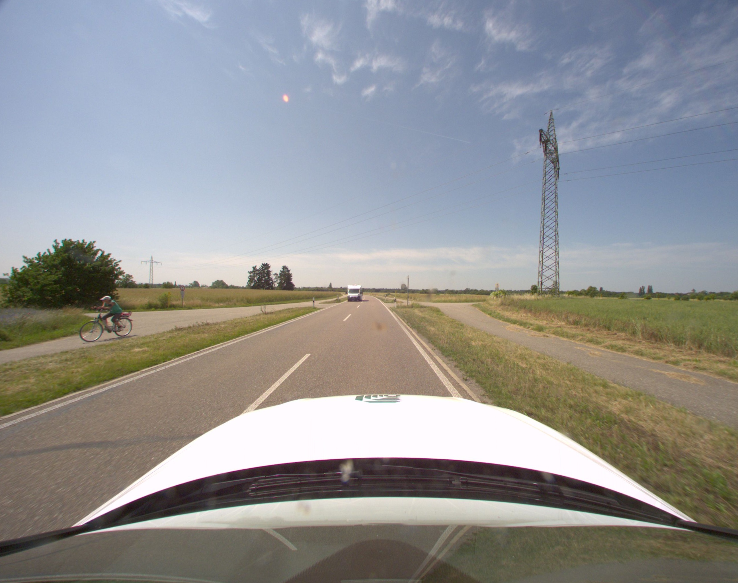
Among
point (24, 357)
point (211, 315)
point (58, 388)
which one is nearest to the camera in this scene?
point (58, 388)

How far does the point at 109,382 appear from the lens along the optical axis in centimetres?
483

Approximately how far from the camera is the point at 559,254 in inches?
1544

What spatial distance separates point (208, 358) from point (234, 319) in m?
10.6

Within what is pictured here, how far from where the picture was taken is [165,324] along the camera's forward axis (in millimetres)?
14510

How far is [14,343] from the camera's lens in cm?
893

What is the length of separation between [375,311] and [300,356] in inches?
572

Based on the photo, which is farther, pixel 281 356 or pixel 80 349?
pixel 80 349

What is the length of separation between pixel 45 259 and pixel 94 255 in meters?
3.42

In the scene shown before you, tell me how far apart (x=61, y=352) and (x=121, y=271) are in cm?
2814

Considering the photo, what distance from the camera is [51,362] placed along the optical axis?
631 centimetres

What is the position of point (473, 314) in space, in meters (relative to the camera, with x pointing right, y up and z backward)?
(6.90, -1.69, -19.19)

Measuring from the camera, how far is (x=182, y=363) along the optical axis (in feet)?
20.0

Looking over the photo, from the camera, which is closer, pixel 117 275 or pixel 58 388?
pixel 58 388

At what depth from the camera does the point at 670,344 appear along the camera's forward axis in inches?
324

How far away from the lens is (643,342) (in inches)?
340

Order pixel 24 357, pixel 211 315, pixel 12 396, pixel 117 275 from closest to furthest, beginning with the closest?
pixel 12 396 < pixel 24 357 < pixel 211 315 < pixel 117 275

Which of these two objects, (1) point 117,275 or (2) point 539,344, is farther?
(1) point 117,275

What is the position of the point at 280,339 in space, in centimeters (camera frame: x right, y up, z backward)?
(-308, -160, -908)

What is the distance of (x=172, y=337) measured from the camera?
384 inches

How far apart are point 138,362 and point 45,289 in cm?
2884

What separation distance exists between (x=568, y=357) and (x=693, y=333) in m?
4.71

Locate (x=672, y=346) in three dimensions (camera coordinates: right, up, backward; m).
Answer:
(8.55, -1.61, -7.91)
